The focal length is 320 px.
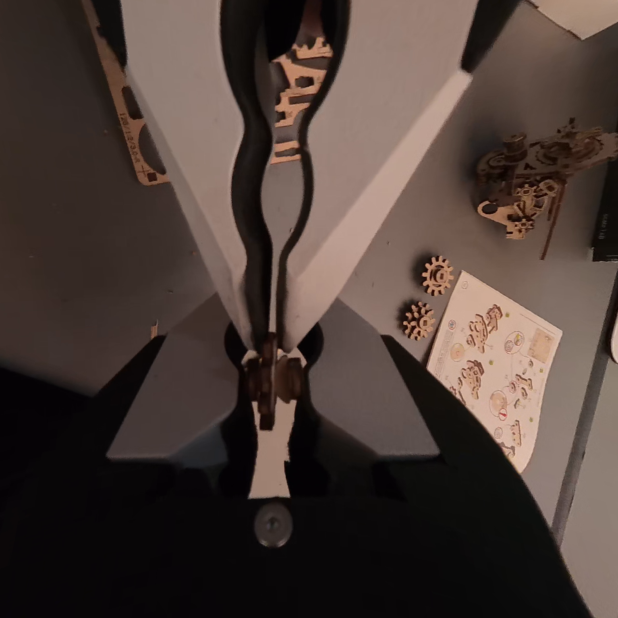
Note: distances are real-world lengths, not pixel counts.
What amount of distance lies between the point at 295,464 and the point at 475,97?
299mm

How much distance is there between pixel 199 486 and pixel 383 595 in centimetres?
3.2

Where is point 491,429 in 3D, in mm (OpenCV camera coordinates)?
(151, 101, 293)

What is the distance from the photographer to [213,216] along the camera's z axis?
0.203ft

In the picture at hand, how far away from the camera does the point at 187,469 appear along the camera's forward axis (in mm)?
60

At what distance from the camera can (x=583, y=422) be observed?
1.196 feet

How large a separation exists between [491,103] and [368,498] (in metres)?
0.305

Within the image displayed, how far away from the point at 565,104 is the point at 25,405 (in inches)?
17.28

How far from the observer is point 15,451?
14.3 centimetres

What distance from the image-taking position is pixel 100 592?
1.66 inches

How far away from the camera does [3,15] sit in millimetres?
133

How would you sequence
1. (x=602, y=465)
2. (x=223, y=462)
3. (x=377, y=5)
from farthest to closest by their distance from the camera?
(x=602, y=465), (x=223, y=462), (x=377, y=5)

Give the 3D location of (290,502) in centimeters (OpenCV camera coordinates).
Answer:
(-0.3, 3.1, 5.4)

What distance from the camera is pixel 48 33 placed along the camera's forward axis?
0.141 metres

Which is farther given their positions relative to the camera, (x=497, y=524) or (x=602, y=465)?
(x=602, y=465)

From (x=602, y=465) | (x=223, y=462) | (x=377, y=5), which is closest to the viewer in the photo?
(x=377, y=5)

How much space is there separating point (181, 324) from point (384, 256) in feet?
0.572

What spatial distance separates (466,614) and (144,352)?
8.1 centimetres

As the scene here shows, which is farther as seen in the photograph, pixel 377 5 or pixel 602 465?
pixel 602 465

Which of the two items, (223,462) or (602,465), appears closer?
(223,462)

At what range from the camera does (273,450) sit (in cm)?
22.3

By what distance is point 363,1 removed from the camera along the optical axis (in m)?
0.049

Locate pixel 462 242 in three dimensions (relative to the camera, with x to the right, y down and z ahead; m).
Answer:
(0.119, -0.053, 0.266)
